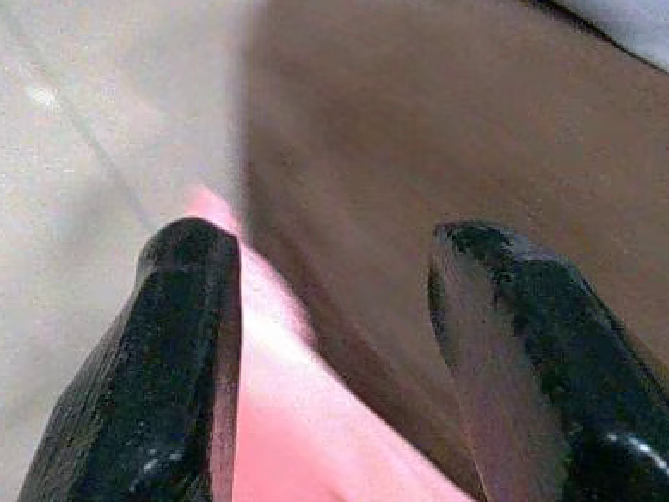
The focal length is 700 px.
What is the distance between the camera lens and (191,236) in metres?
0.089

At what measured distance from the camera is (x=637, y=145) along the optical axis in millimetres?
443

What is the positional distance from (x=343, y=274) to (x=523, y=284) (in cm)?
34.6

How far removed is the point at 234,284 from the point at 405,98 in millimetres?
399

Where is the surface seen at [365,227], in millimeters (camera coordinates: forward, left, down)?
(420, -19, -14)

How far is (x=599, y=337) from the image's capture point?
6.9cm

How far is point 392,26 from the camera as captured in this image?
52.1 centimetres

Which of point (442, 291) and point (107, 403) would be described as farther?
point (442, 291)

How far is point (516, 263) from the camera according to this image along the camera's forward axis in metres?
0.081

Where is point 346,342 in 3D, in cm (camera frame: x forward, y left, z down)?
(42.2, -0.7, 5.5)

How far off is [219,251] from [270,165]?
40.0cm

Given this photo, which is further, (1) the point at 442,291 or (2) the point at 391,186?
(2) the point at 391,186

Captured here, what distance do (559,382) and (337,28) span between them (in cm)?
49.8

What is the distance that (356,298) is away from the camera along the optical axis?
41.4cm

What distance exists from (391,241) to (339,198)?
4.7 cm

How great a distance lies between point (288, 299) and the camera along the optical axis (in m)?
0.443

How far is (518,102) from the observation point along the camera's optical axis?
0.462m

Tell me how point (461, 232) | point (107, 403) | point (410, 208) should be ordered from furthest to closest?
point (410, 208)
point (461, 232)
point (107, 403)

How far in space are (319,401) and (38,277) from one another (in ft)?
1.888

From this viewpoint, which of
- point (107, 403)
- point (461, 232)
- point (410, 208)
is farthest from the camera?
point (410, 208)

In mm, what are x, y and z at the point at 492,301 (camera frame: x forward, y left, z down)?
(79, -17, 6)

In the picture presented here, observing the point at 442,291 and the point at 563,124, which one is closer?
the point at 442,291

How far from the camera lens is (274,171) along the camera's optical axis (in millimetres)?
477
